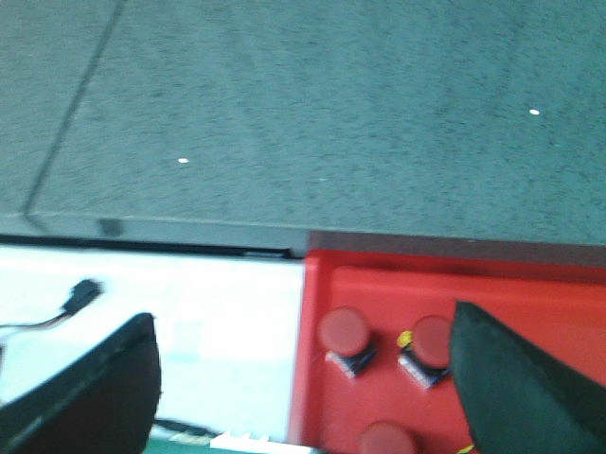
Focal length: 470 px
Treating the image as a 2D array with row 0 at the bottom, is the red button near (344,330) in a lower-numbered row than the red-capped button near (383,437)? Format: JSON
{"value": "no"}

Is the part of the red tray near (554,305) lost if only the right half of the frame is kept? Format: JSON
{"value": "no"}

